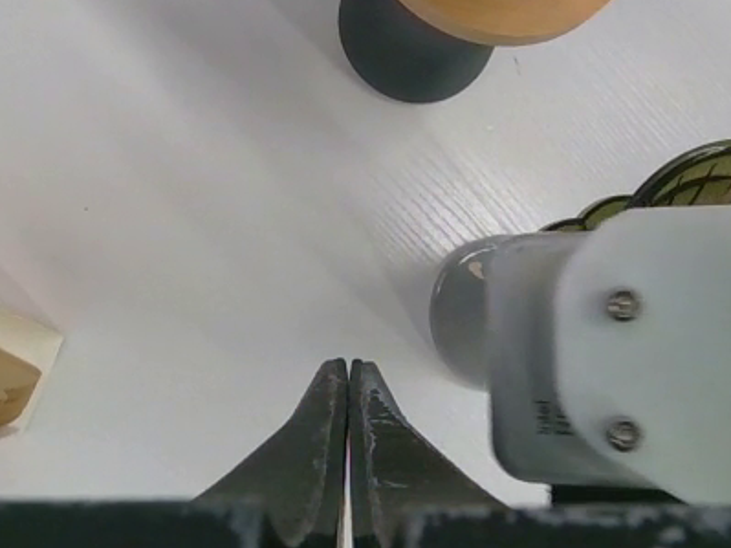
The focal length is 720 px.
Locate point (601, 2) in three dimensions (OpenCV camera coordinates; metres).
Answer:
(0.093, -0.107, 0.284)

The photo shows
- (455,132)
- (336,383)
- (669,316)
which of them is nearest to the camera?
(669,316)

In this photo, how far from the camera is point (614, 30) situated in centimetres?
43.9

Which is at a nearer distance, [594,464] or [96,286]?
[594,464]

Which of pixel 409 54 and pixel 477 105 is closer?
pixel 409 54

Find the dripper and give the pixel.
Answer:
(700, 175)

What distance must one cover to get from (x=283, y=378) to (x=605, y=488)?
28.6 centimetres

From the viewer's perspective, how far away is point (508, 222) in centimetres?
41.8

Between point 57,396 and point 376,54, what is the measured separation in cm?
24.7

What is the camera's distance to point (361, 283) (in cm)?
40.0

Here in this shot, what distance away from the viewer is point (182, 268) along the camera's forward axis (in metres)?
0.382

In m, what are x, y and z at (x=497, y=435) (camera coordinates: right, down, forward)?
(0.022, 0.026, 0.117)

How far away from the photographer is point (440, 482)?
0.275ft

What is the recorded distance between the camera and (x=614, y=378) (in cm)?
10.9

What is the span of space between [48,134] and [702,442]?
0.358 m

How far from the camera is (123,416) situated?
14.64 inches

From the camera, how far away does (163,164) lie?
1.259ft

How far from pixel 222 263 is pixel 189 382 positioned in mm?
66
